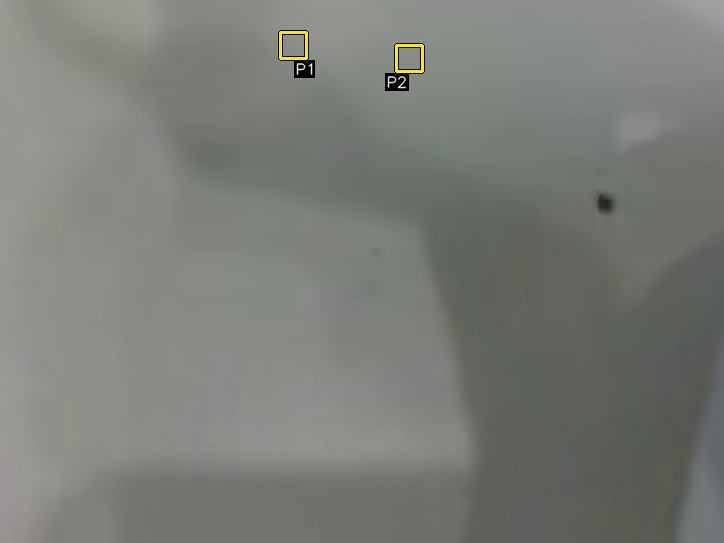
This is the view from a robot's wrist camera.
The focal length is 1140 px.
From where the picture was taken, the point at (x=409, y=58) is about 0.27 metres away.
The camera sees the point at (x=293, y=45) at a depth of 0.27 metres.
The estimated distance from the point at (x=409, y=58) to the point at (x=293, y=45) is 0.03 metres.
